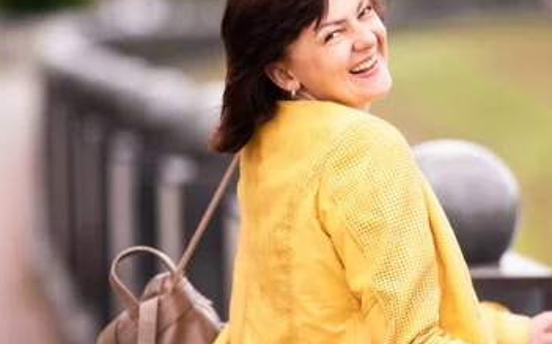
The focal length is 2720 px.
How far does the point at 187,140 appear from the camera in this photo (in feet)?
28.9

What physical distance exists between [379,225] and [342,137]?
21cm

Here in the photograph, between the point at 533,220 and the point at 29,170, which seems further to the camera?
the point at 533,220

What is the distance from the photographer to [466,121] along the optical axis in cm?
4965

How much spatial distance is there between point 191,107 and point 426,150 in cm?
330

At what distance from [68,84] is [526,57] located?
178 feet

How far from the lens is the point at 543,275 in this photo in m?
5.55

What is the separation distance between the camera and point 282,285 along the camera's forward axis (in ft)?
14.7

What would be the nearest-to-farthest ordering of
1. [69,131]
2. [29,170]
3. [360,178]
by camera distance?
[360,178] → [69,131] → [29,170]

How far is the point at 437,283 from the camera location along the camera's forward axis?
4.25m

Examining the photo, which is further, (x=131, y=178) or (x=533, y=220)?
(x=533, y=220)

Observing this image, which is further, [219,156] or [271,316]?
[219,156]

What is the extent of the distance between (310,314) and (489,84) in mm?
54527

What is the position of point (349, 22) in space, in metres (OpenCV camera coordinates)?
(0.12, -0.25, 4.56)

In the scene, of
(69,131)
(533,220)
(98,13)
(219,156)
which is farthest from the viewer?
(98,13)

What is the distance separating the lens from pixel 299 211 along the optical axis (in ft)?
14.4

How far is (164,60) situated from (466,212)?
50411mm

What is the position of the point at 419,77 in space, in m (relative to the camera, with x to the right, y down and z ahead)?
(2.98, -1.97, 56.63)

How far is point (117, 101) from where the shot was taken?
1194 centimetres

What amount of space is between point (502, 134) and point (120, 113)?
38.0 meters

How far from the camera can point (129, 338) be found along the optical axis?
513cm

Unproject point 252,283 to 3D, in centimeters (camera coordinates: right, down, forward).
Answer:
(-4, 19, 465)

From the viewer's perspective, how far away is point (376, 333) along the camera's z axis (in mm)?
4245
